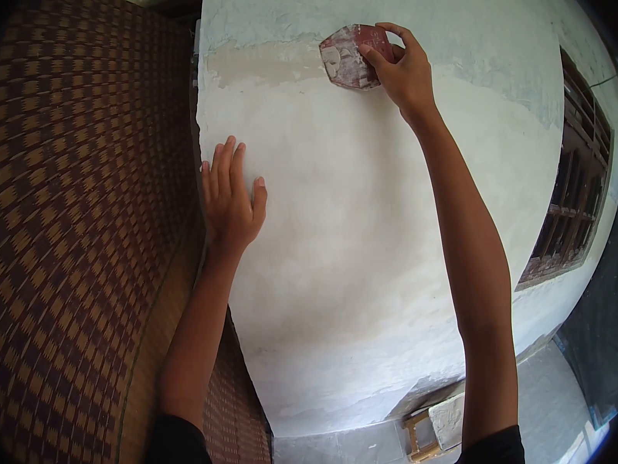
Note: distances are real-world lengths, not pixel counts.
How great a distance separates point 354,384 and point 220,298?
684 millimetres

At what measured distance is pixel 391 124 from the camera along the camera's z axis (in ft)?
1.068

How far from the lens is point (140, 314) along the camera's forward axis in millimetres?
252

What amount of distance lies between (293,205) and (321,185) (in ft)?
0.183

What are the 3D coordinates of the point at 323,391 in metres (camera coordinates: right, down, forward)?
(0.060, 0.578, 0.723)

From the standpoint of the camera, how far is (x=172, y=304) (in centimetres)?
36.5

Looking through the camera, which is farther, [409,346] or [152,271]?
[409,346]

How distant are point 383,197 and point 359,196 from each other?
4.2 centimetres

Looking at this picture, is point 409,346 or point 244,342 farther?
point 409,346

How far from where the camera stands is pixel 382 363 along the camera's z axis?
2.219 feet

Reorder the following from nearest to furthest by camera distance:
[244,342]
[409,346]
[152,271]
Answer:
[152,271] < [244,342] < [409,346]

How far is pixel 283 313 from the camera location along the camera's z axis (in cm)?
49.6

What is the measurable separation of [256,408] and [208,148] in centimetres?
116.2

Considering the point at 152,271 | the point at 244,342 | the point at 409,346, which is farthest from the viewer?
the point at 409,346

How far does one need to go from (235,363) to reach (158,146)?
77.7 cm

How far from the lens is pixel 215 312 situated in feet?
1.054

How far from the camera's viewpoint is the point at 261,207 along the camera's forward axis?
1.142ft

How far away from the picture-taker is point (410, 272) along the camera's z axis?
1.552ft

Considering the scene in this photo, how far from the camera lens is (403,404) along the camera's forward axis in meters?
1.013

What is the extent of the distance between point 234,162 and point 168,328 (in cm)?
30.0

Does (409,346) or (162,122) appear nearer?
(162,122)

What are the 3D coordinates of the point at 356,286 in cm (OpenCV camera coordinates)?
(9.7, 11.1, 47.3)

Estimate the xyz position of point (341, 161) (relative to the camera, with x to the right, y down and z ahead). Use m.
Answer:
(0.050, -0.108, 0.349)
